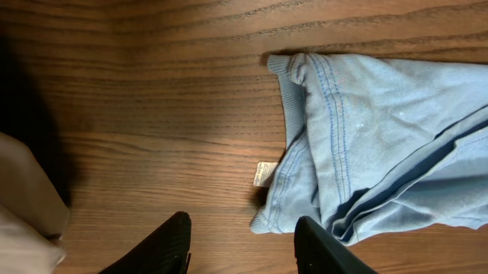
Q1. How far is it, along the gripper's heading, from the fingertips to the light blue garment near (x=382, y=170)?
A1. The light blue garment near (x=382, y=170) is 0.11 m ahead.

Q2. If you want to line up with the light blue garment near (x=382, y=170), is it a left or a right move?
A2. Right, no doubt.

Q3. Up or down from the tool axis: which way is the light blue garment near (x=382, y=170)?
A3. For pointing at the light blue garment near (x=382, y=170), the required vertical shift in gripper coordinates is down.

